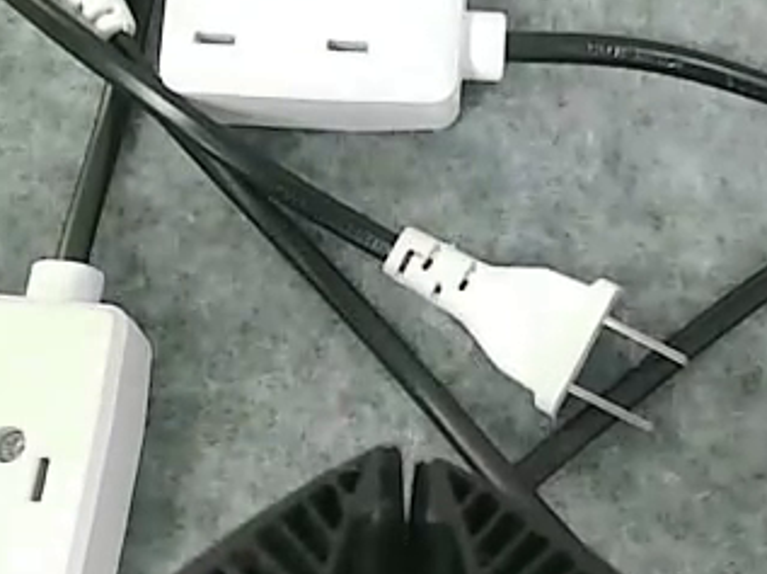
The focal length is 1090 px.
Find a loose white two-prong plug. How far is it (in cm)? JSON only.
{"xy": [521, 316], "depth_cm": 18.1}
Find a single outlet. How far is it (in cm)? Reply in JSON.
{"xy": [18, 454], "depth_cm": 17.1}
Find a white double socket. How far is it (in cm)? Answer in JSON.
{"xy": [318, 25], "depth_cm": 18.1}
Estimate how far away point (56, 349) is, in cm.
17.4
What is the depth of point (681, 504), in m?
0.186
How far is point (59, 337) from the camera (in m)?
0.174
